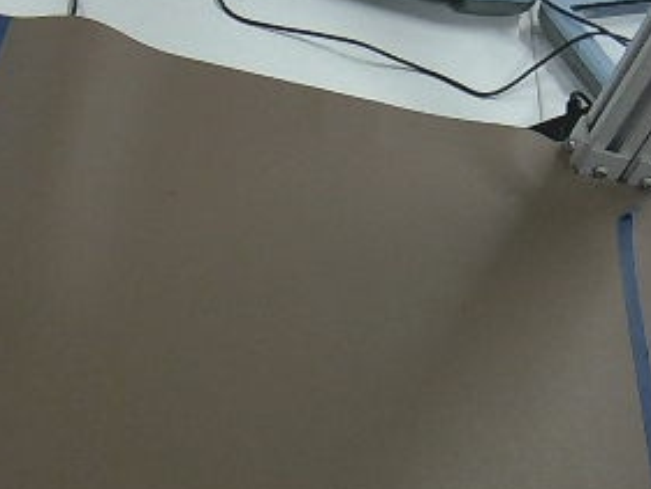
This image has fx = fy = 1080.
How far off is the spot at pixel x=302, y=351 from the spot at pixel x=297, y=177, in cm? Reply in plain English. About 12.4 centimeters.
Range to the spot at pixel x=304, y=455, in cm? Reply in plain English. About 51.1 centimeters.
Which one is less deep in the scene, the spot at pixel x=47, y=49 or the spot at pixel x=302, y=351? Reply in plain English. The closer one is the spot at pixel x=302, y=351.
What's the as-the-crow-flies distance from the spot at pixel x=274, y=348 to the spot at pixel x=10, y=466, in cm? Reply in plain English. They're about 14.5 centimeters apart.
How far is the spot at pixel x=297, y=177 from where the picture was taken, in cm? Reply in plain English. About 63.3 centimeters from the camera.
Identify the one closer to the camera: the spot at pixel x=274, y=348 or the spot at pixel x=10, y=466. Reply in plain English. The spot at pixel x=10, y=466.
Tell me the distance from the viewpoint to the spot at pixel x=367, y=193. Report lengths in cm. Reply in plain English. Around 63.9 centimeters.
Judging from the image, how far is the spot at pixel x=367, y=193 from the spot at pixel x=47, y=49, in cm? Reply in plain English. They're about 20.7 centimeters apart.
